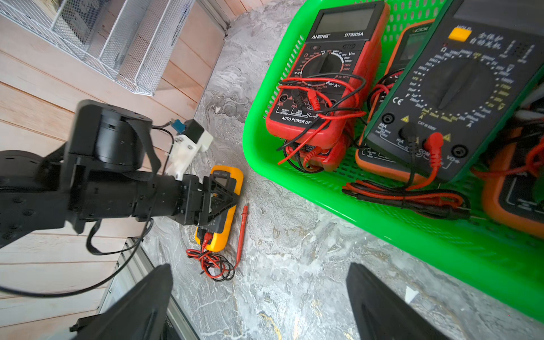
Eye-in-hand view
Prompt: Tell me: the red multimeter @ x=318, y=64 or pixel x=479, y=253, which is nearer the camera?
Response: Pretty sure it's pixel x=479, y=253.

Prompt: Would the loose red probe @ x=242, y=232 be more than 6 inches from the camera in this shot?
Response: Yes.

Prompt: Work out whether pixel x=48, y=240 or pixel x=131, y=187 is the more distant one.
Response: Pixel x=48, y=240, it's more distant.

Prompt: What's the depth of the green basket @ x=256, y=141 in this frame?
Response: That's 10.1 inches.

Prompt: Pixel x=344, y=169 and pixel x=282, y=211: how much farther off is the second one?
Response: It's 1.7 inches farther away.

